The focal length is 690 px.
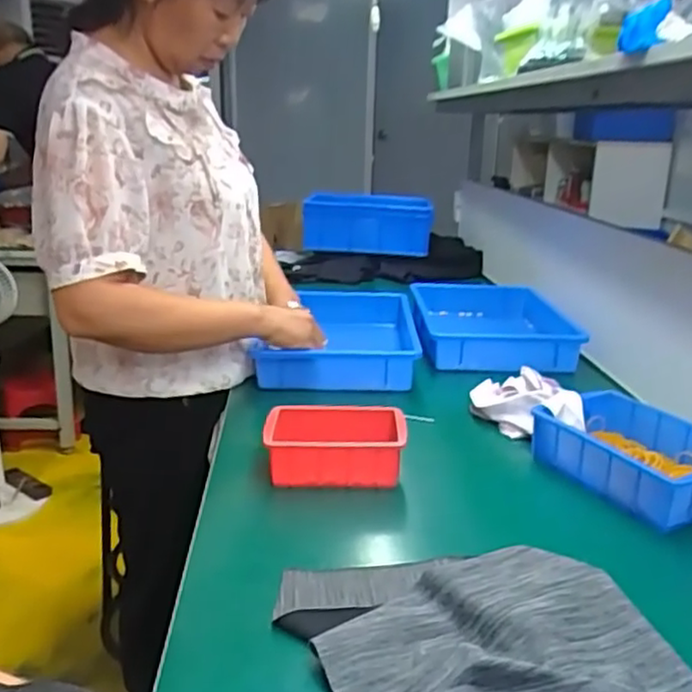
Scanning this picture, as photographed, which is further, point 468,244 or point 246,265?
point 468,244

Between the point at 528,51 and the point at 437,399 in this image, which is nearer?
the point at 437,399

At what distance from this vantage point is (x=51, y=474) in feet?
7.661

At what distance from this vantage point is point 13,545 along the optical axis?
187.5 centimetres

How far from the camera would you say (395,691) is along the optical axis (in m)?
0.463

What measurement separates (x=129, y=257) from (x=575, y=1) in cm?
87.3

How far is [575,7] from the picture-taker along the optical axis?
1177 mm

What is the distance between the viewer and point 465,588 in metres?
0.536

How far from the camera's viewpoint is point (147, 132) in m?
0.870

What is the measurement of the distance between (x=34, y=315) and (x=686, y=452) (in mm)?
2069

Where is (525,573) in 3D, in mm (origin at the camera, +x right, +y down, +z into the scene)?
(139, 176, 535)

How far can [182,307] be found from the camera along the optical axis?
2.861 feet

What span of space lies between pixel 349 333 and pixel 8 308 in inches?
45.84

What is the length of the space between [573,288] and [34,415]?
1834 mm

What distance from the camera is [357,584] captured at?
0.576 m

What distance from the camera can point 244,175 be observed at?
1.040 metres

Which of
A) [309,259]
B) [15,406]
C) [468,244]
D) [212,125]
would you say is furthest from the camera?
[15,406]

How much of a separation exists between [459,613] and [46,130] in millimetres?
705

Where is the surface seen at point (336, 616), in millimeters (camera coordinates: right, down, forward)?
(-7, 204, 521)

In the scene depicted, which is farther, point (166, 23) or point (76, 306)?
point (166, 23)

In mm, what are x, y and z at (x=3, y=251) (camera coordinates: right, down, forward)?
(-1100, -305, 2223)

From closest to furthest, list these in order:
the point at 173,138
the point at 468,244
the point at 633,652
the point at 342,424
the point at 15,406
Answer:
1. the point at 633,652
2. the point at 342,424
3. the point at 173,138
4. the point at 468,244
5. the point at 15,406

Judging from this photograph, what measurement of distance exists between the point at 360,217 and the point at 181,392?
897 millimetres
